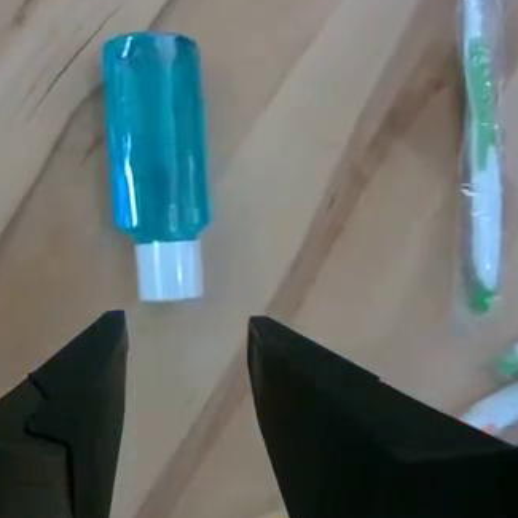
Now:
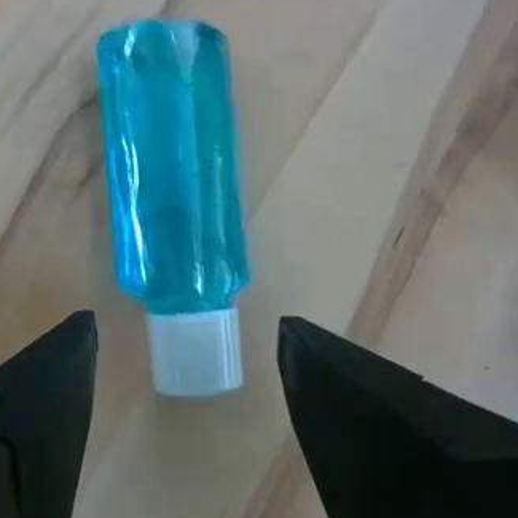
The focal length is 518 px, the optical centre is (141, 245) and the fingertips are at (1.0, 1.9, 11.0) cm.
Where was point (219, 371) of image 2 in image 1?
[187, 283]
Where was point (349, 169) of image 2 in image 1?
[294, 149]
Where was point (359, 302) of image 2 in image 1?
[298, 250]
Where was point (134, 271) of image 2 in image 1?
[127, 214]
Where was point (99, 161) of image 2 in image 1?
[102, 135]
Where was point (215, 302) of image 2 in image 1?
[185, 235]
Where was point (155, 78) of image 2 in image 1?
[145, 75]
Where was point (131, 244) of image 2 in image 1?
[125, 195]
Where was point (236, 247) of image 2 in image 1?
[201, 199]
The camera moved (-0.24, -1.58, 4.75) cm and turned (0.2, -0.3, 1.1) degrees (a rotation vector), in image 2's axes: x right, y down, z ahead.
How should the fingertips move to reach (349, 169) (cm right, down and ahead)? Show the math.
Match in image 1: (294, 149)
Lens distortion: small
Corrected for the turn = (294, 149) rotated by (-0.2, 0.3, -1.1) degrees = (295, 148)
Shift in x = 295 - 349 = -54 px
Pixels from centre = 295 - 141 = 154 px
Depth = (focal length × move right - pixels from centre × move ahead) / shift = (518 × (-0.24) - 154 × 4.75) / (-54) = (-124.32 - 731.5) / (-54) = -855.82 / (-54) = 15.8 cm
Right of the camera = (x - centre x) × depth / focal length = (349 - 141) × 15.8 / 518 = 6.3 cm
Down from the camera = (y - centre y) × depth / focal length = (169 - 245) × 15.8 / 518 = -2.3 cm
From the fingertips = (right, down, depth) - fingertips = (6.3, -2.3, 15.8) - (1.0, 1.9, 11.0) = (5.3, -4.2, 4.8) cm
Would the fingertips close on that exact spot? no
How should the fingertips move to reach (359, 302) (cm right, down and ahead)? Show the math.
Match in image 1: (298, 250)
Lens distortion: small
Corrected for the turn = (298, 250) rotated by (-0.2, 0.3, -1.1) degrees = (301, 249)
Shift in x = 301 - 359 = -58 px
Pixels from centre = 301 - 141 = 160 px
Depth = (focal length × move right - pixels from centre × move ahead) / shift = (518 × (-0.24) - 160 × 4.75) / (-58) = (-124.32 - 760) / (-58) = -884.32 / (-58) = 15.2 cm
Right of the camera = (x - centre x) × depth / focal length = (359 - 141) × 15.2 / 518 = 6.4 cm
Down from the camera = (y - centre y) × depth / focal length = (302 - 245) × 15.2 / 518 = 1.7 cm
From the fingertips = (right, down, depth) - fingertips = (6.4, 1.7, 15.2) - (1.0, 1.9, 11.0) = (5.4, -0.2, 4.2) cm
Would the fingertips close on that exact spot? no
